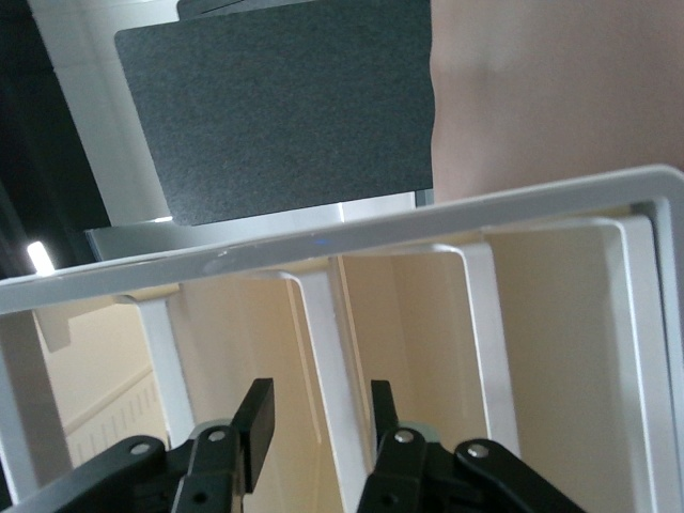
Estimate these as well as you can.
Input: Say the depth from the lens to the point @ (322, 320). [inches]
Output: 6.6 inches.
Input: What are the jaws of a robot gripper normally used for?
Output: They are normally used for grasping and holding objects.
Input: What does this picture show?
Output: A black two-fingered gripper is in front of a pale, white-framed structure split into sections by dividers, with a dark grey panel and a pinkish-beige surface beyond it.
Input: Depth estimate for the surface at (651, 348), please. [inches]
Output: 6.9 inches.
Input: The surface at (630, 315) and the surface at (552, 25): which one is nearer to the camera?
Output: The surface at (630, 315).
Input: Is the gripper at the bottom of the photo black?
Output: Yes, the gripper is black.
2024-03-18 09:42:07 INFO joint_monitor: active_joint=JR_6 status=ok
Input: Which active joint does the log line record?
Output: The log line records JR_6 as the active joint.
